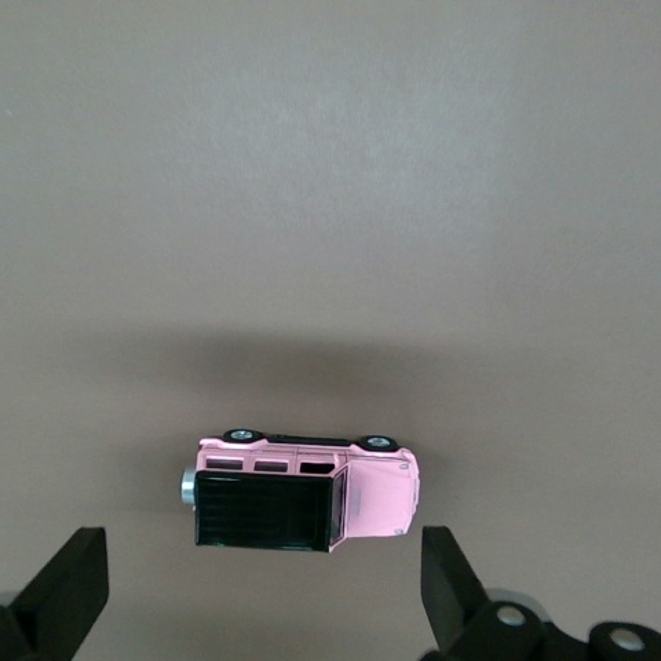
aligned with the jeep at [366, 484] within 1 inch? nope
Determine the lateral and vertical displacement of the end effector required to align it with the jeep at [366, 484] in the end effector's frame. 1.9 inches right, 1.1 inches down.
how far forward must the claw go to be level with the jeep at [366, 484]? 4.9 inches.
